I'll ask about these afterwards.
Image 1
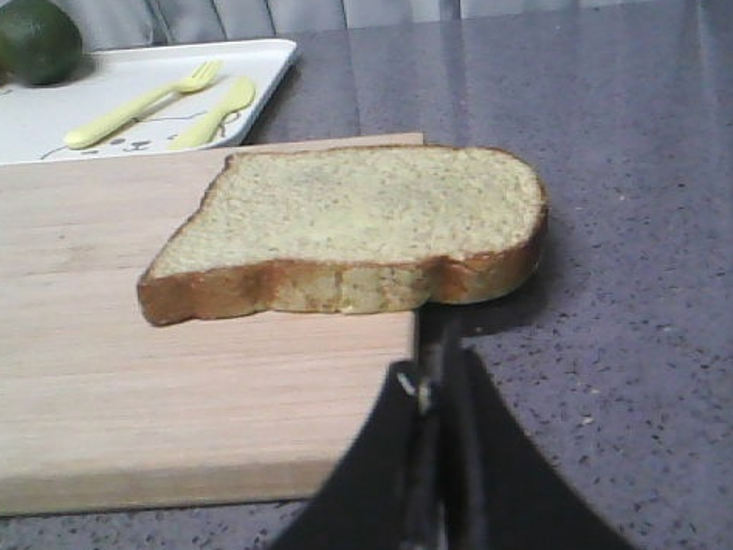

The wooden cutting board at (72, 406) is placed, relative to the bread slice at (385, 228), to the left in this shot.
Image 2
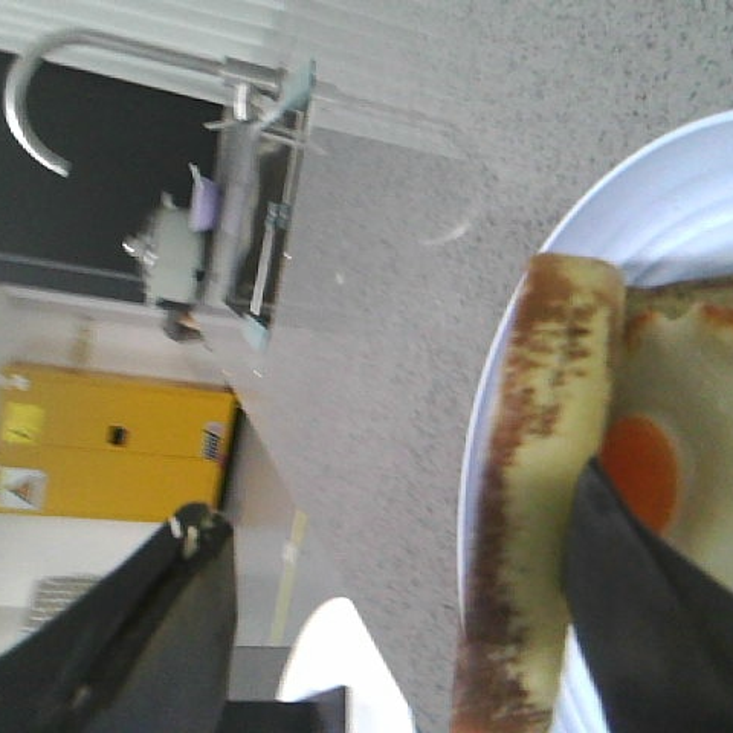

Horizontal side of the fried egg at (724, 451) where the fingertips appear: left
